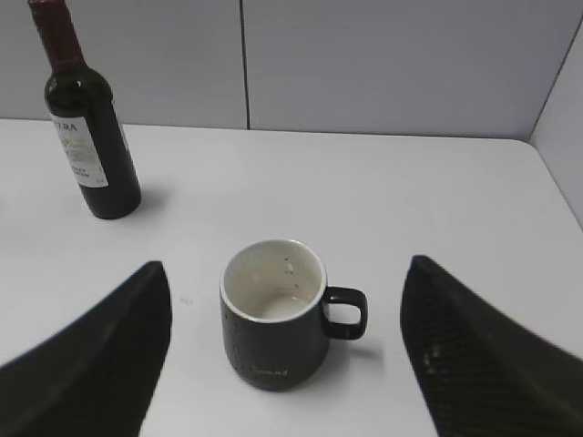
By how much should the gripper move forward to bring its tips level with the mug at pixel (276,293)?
~22.5 centimetres.
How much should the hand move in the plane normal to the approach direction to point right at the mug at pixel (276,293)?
0.8 centimetres left and 16.3 centimetres down.
